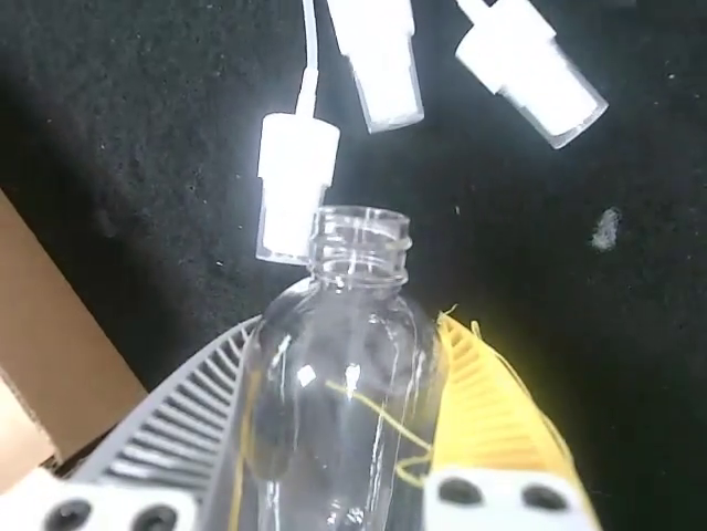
Q1. Between point x=144, y=136 and point x=517, y=483, what's closest to the camera? Answer in a sentence.
A1. The nearer to the camera, of point x=144, y=136 and point x=517, y=483, is point x=517, y=483.

Q2. I need to know if point x=611, y=455 is closer than 200 millimeters to the camera. Write 1 for yes and 0 for no.
A2. 1

Q3. So how far is point x=144, y=136 from point x=326, y=181, in mm? Answer in a sentence.
A3. From point x=144, y=136 to point x=326, y=181 it is 70 millimeters.

Q4. Depth estimate for point x=91, y=48, please. Report lengths in mm. Answer in a sentence.
A4. Point x=91, y=48 has a depth from the camera of 182 millimeters.

Q5. How far from the camera would you say point x=570, y=378 is, in mm? Answer in a sentence.
A5. The depth of point x=570, y=378 is 159 millimeters.

Q6. please estimate depth for point x=326, y=181
Report lengths in mm. Answer in a sentence.
A6. In camera coordinates, point x=326, y=181 has a depth of 160 millimeters.

Q7. What's the range from the camera to point x=255, y=86, in mm? Answer in a sentence.
A7. The camera is separated from point x=255, y=86 by 173 millimeters.

